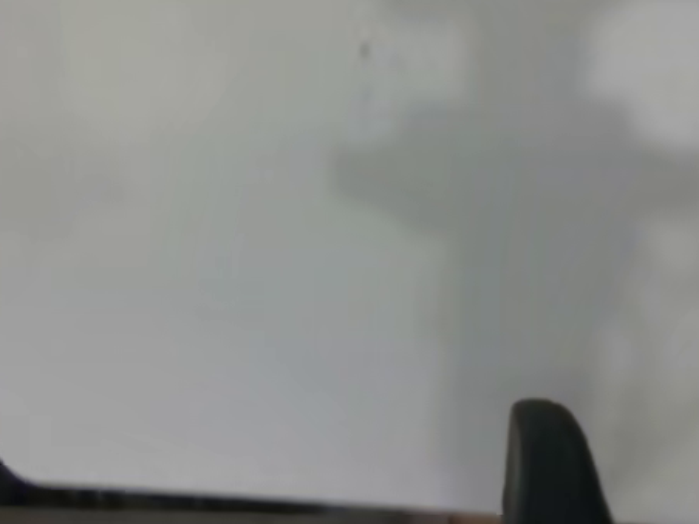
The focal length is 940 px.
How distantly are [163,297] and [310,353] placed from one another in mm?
80

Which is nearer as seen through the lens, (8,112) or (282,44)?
(282,44)

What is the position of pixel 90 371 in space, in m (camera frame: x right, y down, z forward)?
(-0.136, 0.058, 0.500)

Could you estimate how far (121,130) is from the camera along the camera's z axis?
467mm

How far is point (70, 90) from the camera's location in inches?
18.42

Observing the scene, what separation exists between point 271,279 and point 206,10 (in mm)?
132

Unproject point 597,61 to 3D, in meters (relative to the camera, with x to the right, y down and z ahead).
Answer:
(0.108, -0.088, 0.414)

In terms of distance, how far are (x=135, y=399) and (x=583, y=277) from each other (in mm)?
237

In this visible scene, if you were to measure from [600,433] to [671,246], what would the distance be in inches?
3.75

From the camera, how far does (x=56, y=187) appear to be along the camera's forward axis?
48.1cm

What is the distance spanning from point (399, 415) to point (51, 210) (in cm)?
20.4

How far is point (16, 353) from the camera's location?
507 millimetres

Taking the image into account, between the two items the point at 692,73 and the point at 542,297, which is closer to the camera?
the point at 692,73

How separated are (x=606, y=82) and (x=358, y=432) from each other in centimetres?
20.6

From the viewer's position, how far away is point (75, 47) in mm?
462

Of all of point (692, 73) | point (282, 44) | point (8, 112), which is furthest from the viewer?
point (8, 112)

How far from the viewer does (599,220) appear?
42.9 cm

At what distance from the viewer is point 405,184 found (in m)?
0.443

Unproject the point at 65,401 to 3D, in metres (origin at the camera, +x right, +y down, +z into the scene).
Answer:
(-0.150, 0.074, 0.507)

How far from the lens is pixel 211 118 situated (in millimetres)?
456

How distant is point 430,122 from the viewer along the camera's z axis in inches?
17.12

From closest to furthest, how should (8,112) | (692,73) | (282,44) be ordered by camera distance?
(692,73), (282,44), (8,112)
